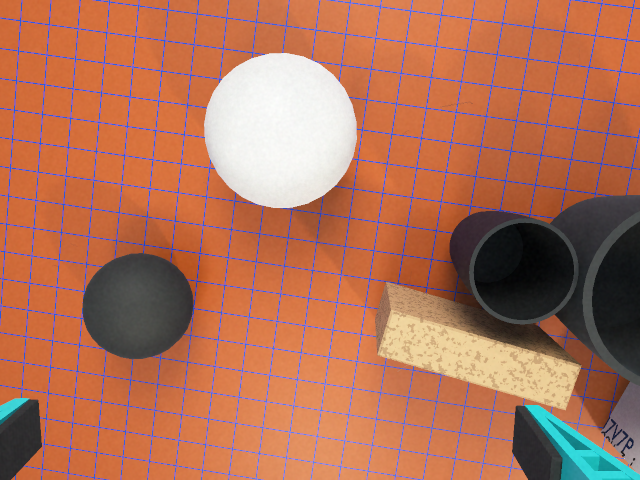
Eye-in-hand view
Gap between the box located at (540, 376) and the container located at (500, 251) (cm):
0.9 cm
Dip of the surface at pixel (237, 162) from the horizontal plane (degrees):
36°
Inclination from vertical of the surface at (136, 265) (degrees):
27°
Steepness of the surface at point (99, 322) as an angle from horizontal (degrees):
22°
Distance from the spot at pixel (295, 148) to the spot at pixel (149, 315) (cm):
8.5 cm
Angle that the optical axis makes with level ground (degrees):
82°
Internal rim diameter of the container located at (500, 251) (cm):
3.2 cm
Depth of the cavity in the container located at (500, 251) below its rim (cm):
5.4 cm
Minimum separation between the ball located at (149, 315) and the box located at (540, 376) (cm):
7.5 cm
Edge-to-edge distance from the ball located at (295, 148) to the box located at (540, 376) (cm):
4.6 cm
